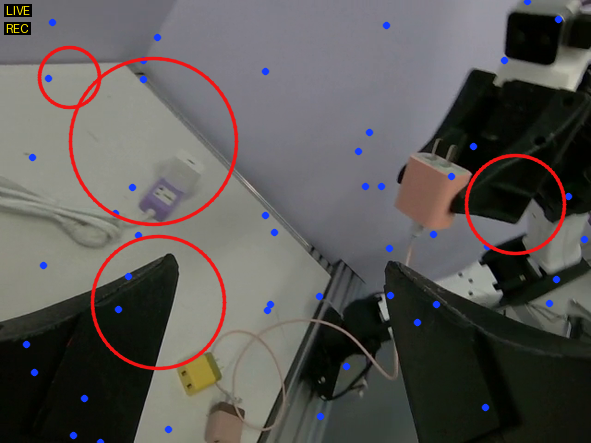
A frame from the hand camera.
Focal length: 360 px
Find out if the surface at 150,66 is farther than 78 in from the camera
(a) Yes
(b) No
(b)
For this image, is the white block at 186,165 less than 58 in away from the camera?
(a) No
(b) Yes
(b)
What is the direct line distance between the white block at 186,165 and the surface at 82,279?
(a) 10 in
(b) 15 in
(a)
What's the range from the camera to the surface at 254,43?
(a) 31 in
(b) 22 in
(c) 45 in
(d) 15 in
(a)
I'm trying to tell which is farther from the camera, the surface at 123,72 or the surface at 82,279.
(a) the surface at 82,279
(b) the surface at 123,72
(b)
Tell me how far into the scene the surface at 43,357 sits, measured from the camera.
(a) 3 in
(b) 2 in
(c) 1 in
(a)
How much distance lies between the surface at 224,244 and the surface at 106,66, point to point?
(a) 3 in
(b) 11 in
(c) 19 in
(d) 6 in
(c)
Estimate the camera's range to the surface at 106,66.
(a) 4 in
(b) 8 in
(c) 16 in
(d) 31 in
(d)
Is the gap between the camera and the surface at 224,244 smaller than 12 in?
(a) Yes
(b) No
(b)
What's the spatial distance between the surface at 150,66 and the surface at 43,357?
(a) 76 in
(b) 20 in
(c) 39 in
(c)
